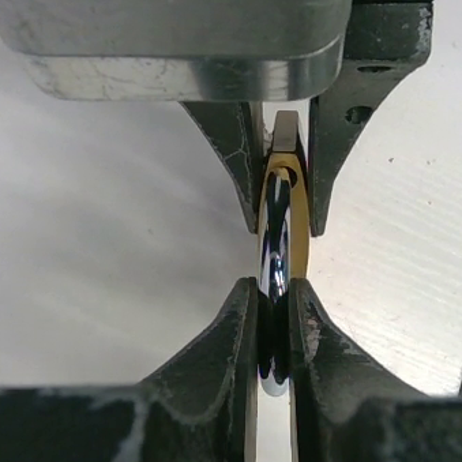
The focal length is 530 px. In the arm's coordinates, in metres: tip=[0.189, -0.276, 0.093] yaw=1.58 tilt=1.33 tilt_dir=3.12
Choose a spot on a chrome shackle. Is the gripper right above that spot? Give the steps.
Chrome shackle: pixel (274, 256)
Spot straight below the gripper: (273, 288)
Error right in the image ≈ -0.001 m
Error up in the image ≈ 0.004 m
Image right, in the arm's axes = (cos(yaw), sin(yaw)) = (cos(1.58), sin(1.58)) = (-0.009, 1.000)
Image up, in the arm's axes = (-sin(yaw), cos(yaw)) = (-1.000, -0.009)
Move = error right * image right + error up * image up = -0.001 * (-0.009, 1.000) + 0.004 * (-1.000, -0.009) = (-0.004, -0.001) m
Goal = tip + move = (0.189, -0.276) + (-0.004, -0.001) = (0.185, -0.277) m
Distance to move = sqrt((-0.004)^2 + (-0.001)^2) = 0.004 m
Lined up (within 0.02 m)? 0.004 < 0.02, so yes
